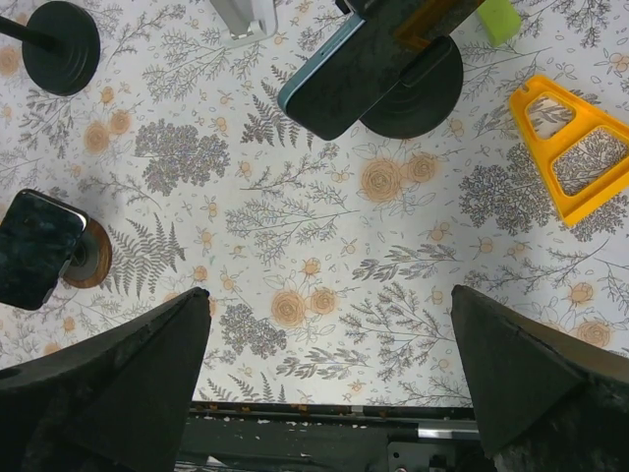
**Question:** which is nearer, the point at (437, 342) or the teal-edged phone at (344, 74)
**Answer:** The teal-edged phone at (344, 74)

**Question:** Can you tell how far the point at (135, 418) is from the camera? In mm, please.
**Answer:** 93 mm

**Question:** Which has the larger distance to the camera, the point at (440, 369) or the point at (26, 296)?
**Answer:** The point at (26, 296)

